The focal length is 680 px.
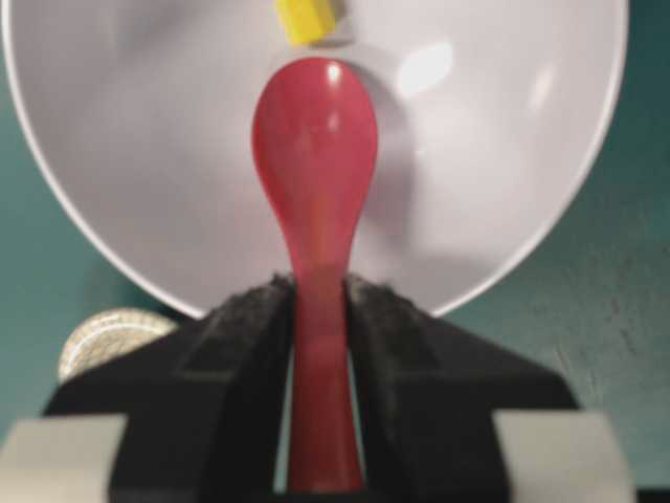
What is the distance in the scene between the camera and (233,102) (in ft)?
0.734

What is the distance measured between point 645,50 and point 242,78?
12.7cm

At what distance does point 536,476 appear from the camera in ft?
0.228

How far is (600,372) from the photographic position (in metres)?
0.253

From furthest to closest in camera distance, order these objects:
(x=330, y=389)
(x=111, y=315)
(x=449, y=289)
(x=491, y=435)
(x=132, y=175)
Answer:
(x=111, y=315)
(x=132, y=175)
(x=449, y=289)
(x=330, y=389)
(x=491, y=435)

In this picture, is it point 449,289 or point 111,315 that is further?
point 111,315

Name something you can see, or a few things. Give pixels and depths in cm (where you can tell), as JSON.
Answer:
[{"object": "spoon", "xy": [314, 136]}, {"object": "block", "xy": [306, 19], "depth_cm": 19.9}, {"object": "bowl", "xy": [501, 156], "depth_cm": 18.9}]

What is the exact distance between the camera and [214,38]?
21.6cm

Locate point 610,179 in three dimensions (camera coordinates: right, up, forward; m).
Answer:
(0.093, 0.027, 0.227)

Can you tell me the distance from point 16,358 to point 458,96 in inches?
8.60

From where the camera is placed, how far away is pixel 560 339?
251 millimetres

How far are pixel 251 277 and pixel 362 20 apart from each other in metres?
0.086

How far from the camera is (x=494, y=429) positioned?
0.248ft

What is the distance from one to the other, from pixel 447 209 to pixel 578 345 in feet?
0.296

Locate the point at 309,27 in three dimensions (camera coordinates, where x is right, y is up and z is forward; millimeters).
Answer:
(-6, 69, 200)

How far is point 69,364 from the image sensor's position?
0.253 m

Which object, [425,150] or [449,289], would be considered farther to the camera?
[425,150]

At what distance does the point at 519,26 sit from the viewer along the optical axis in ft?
0.595
